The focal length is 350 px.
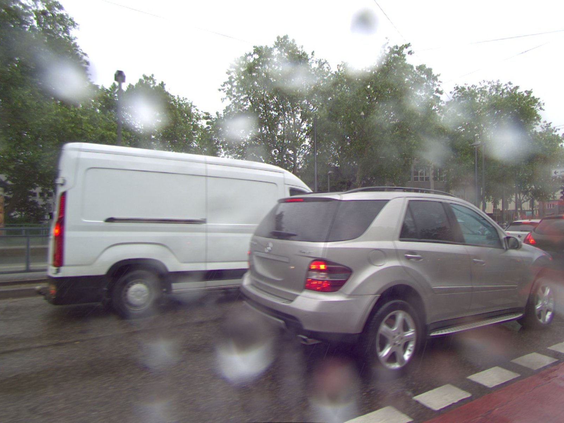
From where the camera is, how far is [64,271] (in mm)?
4616

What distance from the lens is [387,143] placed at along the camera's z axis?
33191 millimetres

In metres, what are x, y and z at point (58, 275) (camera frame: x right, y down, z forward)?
(-2.94, 0.80, 4.59)

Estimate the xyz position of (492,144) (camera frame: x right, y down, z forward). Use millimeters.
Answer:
(29220, -8924, 47876)

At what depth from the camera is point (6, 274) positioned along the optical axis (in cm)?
690

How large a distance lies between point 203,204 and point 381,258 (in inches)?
126

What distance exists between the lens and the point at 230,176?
579 centimetres

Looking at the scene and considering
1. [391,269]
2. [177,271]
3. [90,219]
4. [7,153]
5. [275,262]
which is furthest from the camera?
[7,153]

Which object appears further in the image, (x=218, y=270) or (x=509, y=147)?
(x=509, y=147)

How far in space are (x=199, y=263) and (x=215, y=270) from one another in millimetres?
326

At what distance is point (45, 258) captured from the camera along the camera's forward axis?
461 cm

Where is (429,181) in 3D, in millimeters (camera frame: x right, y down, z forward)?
(27087, -5305, 63326)

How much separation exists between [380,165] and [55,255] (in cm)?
3642

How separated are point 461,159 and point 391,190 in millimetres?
10794

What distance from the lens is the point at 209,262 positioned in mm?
5564

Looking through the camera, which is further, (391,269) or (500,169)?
(500,169)

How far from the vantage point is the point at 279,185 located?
630 cm

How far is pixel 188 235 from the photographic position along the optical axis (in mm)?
5413

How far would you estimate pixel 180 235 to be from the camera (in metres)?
5.33

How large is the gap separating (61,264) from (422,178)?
65.9 m

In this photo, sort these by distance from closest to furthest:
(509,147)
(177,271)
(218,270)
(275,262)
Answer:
(275,262), (177,271), (218,270), (509,147)

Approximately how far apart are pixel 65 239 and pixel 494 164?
209ft

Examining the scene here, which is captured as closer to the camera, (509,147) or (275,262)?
(275,262)
